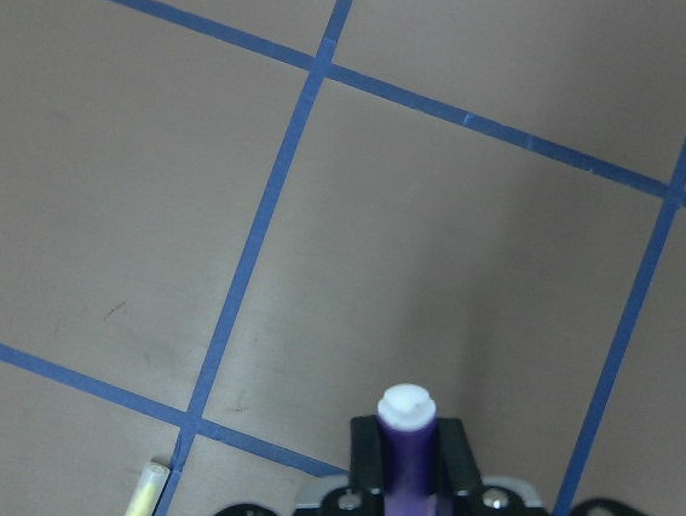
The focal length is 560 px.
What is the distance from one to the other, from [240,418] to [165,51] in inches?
9.40

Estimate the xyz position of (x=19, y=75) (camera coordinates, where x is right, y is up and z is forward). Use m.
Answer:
(-0.207, 0.117, 0.366)

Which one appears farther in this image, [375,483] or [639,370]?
[639,370]

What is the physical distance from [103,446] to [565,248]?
1.045 ft

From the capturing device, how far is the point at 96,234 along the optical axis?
1.191 ft

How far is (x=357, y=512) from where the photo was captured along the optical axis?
0.109m

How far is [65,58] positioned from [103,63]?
0.025 m

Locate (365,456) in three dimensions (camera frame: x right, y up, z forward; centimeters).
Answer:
(0.5, -4.6, 13.2)

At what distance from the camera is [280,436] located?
14.08 inches

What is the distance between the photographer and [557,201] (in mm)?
352

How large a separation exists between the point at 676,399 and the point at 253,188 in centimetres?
30.0

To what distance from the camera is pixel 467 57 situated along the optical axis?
1.165 feet

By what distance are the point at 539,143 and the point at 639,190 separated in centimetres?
7.0

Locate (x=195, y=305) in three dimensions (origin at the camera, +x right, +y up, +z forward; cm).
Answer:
(-9.4, -3.0, 36.0)

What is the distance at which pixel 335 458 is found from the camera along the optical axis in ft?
1.169

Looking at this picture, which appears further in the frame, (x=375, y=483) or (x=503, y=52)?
(x=503, y=52)

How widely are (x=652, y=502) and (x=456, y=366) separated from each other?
0.151 m

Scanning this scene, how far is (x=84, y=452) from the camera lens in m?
0.362

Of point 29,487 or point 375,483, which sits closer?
point 375,483

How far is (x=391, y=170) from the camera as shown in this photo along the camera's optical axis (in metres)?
0.356

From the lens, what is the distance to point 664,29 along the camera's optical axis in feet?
1.150
